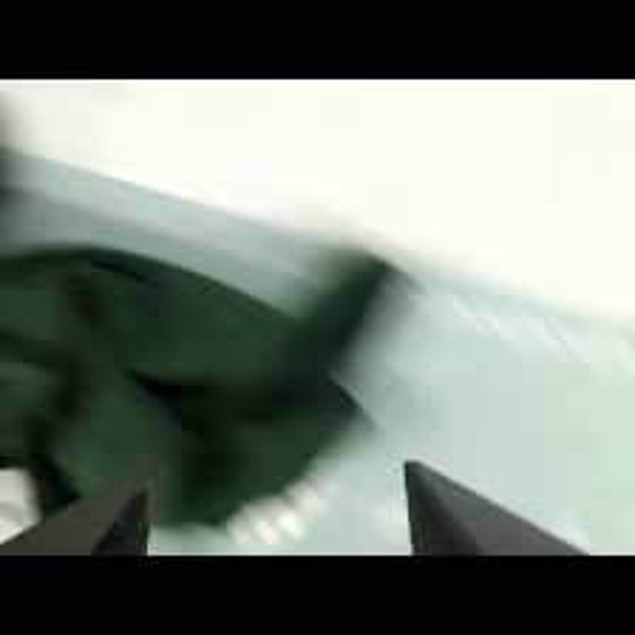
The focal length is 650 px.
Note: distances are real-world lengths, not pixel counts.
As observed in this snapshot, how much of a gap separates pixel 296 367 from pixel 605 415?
0.15 meters

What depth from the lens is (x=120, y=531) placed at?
160 mm

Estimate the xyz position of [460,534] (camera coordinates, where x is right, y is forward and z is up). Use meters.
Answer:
(0.044, 0.153, -0.043)

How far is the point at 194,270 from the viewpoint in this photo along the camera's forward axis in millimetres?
383

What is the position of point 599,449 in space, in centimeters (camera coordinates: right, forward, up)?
(14.6, 29.4, -4.4)

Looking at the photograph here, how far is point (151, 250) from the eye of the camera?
39.5cm

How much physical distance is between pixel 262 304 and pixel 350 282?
0.06 m

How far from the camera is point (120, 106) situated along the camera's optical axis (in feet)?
1.24

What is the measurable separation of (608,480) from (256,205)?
220mm

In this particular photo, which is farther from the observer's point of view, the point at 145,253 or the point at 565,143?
the point at 145,253

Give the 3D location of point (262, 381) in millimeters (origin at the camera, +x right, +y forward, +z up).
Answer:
(-7, 360, -16)

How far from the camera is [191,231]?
378 mm

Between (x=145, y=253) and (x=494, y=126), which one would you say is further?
(x=145, y=253)

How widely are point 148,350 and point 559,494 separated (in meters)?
0.23

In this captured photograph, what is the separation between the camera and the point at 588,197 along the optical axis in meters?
0.28

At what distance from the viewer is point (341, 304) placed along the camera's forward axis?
343 millimetres

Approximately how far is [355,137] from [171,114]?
4.34 inches

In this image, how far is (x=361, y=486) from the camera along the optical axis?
0.36m

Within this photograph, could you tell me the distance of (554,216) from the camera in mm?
282
